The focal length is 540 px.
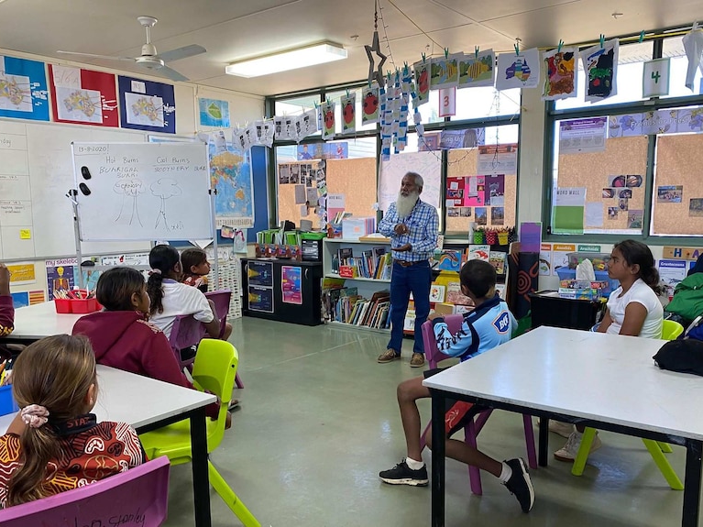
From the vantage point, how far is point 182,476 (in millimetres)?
2789

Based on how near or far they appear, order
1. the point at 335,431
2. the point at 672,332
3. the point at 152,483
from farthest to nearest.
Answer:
the point at 335,431 → the point at 672,332 → the point at 152,483

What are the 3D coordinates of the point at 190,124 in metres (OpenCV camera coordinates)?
(-1.87, -1.62, 6.38)

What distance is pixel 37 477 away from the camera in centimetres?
121

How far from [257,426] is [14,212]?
330 cm

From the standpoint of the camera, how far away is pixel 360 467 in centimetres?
282

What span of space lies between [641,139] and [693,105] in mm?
448

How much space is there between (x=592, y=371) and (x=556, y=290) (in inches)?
122

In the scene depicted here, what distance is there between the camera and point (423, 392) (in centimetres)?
254

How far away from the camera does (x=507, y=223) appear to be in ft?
17.5

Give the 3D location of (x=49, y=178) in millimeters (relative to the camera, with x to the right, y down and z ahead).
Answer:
(-2850, -804, 5215)

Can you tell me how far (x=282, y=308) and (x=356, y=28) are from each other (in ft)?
10.7

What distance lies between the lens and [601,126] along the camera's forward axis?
15.6ft

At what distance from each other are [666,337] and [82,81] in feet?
17.9

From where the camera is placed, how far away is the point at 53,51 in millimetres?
4976

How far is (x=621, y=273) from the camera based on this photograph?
2.76 metres

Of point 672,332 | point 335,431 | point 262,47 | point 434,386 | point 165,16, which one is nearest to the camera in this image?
point 434,386

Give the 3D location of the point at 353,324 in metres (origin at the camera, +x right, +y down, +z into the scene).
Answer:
(0.02, 0.68, 6.01)

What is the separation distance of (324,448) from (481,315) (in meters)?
1.25

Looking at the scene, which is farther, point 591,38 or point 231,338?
point 231,338

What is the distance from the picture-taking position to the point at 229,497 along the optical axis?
2121mm

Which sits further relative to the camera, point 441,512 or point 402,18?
point 402,18

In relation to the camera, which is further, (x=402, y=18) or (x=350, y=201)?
(x=350, y=201)
